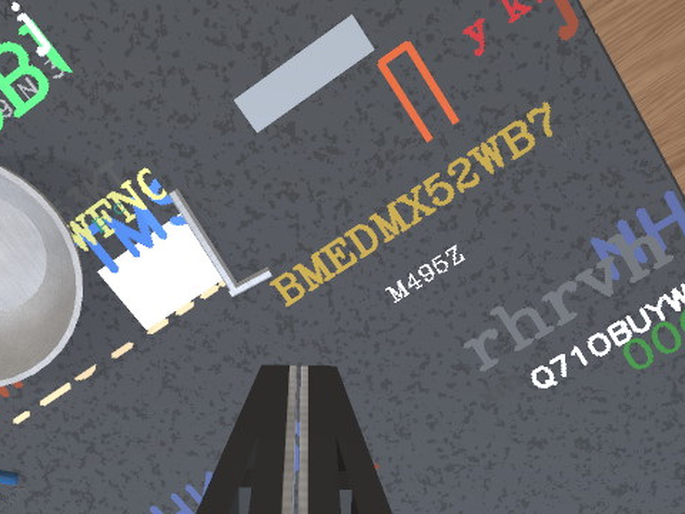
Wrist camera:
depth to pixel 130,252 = 36.5cm.
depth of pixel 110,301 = 37.3cm.
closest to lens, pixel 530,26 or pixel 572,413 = Pixel 530,26.
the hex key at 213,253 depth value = 36.2cm.
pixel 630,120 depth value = 35.7cm.
